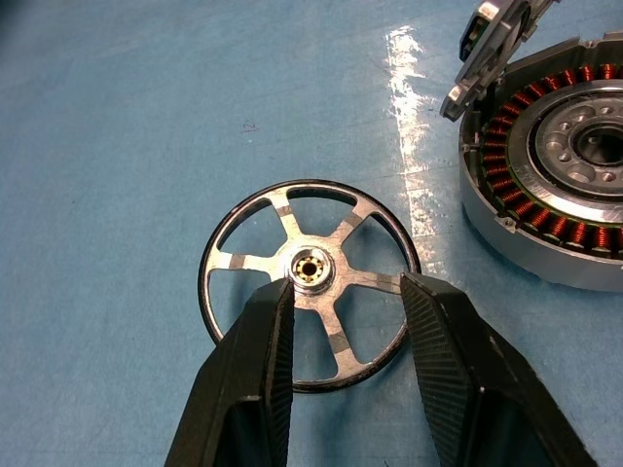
The picture puts the worktop @ (118, 146) at a depth of 25.8 cm.
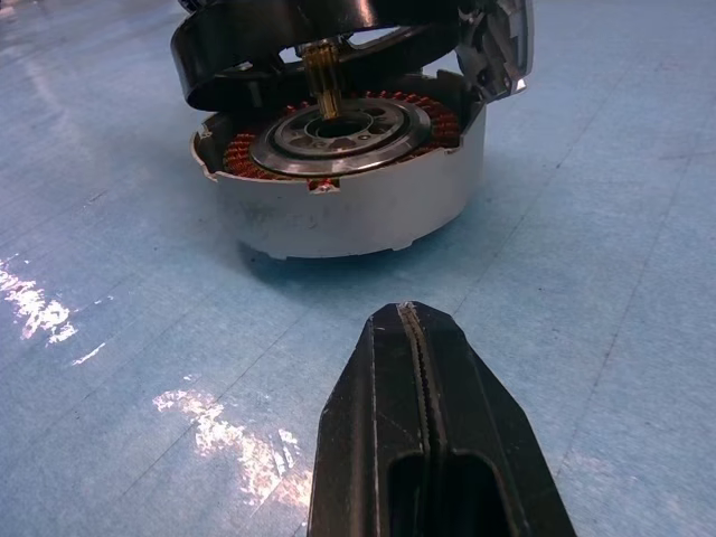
The picture puts the point at (693, 510) at a depth of 8.0 cm.
